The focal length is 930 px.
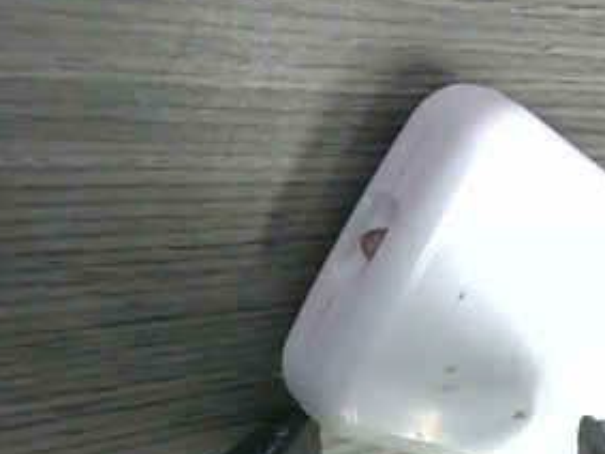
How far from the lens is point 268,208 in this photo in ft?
0.436

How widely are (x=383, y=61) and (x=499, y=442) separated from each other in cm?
6.4

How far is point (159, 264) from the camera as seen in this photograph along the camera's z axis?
0.418ft

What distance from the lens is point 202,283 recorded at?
132 millimetres

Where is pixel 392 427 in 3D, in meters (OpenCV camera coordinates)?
(0.013, 0.029, 0.134)

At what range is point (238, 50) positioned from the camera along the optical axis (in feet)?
0.401

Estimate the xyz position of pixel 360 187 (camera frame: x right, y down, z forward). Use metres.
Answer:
(0.009, -0.006, 0.139)

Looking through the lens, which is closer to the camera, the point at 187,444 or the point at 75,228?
the point at 75,228

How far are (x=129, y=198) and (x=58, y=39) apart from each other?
21 millimetres

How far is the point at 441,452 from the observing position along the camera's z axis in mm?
143

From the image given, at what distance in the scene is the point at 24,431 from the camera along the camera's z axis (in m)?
0.127

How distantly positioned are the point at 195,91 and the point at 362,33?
0.025m

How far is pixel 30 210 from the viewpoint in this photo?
117 millimetres

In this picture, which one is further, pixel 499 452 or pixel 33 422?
pixel 499 452

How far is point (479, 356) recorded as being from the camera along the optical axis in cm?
13.8

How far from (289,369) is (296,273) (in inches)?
0.57

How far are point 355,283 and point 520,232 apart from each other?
2.6 cm

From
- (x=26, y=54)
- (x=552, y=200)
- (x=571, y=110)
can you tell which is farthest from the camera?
(x=571, y=110)

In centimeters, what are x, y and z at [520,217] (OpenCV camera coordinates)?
(3.2, -0.1, 13.1)

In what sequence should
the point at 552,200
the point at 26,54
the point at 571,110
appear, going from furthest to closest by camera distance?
1. the point at 571,110
2. the point at 552,200
3. the point at 26,54

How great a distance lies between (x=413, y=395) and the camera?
5.24 inches

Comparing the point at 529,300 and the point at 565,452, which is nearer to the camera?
the point at 529,300
